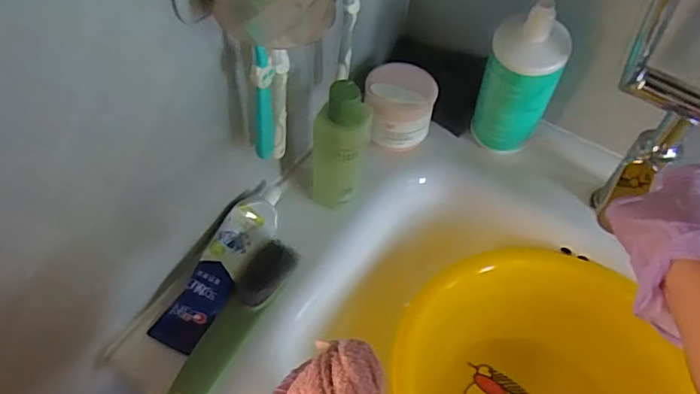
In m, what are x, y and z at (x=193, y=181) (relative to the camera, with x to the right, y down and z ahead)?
(-0.129, -0.013, 0.437)

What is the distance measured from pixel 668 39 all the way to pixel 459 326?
34.5cm

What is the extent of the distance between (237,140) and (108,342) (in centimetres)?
19.7

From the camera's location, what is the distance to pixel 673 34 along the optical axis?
0.48 m

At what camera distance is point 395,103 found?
550mm

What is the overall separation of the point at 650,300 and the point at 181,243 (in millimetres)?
358

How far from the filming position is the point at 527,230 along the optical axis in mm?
578

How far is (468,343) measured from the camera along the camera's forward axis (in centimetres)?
57.8

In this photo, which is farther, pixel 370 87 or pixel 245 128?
pixel 370 87

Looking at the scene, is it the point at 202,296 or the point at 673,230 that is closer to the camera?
the point at 673,230

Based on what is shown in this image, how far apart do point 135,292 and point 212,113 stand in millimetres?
161

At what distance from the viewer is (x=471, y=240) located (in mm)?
588

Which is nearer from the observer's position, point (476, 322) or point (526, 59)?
point (526, 59)

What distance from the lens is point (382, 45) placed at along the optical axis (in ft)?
2.07

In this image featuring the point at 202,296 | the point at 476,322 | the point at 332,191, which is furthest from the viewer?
the point at 476,322

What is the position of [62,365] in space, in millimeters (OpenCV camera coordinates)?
(-213, 125, 396)

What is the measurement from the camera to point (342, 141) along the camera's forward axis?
0.47 m

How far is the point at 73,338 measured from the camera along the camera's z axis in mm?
394

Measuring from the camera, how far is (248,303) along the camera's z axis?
45.3 centimetres

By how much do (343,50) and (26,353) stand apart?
13.23 inches

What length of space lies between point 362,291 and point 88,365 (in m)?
0.26

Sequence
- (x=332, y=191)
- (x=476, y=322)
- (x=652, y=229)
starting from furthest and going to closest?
(x=476, y=322) → (x=332, y=191) → (x=652, y=229)

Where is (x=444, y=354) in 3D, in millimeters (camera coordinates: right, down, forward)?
(100, 168, 567)
